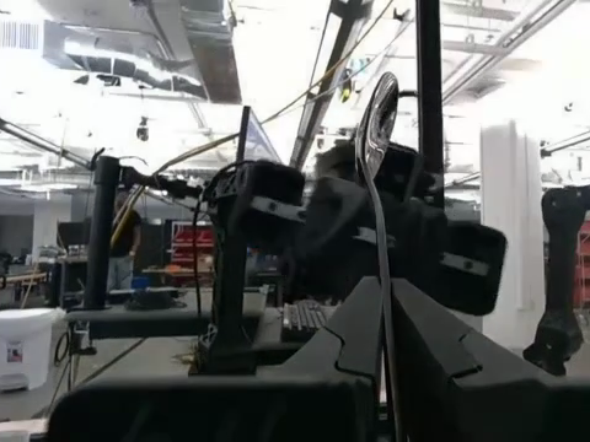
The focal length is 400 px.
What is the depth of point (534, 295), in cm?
409.3
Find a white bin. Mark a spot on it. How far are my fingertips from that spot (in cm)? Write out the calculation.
Where the fingertips would meet: at (385, 294), depth ≈ 11.0 cm
White bin: at (19, 327), depth ≈ 286.3 cm
Forward = object depth − fingertip depth = 286.3 − 11.0 = 275.3 cm
Right of the fingertips ≈ -241.2 cm
Down from the fingertips ≈ 72.8 cm
Distance = √(forward² + right² + down²) = √(275.3² + (-241.2)² + 72.8²) = 373.2 cm
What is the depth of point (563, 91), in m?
4.11
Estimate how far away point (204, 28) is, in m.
2.82
